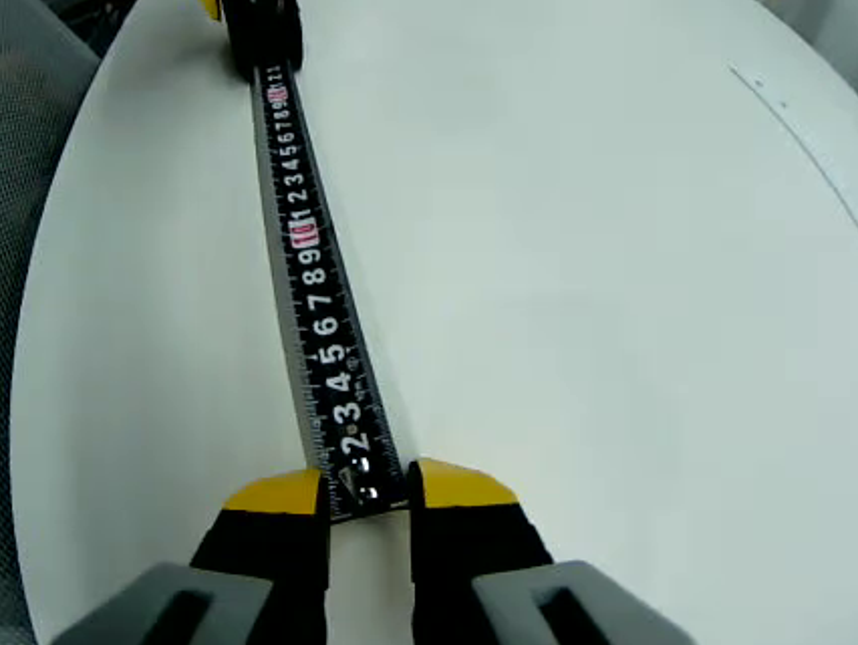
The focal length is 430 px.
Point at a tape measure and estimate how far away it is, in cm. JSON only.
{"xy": [333, 381], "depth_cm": 13.2}
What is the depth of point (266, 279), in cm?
17.0
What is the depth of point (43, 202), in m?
0.226
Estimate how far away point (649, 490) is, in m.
0.117
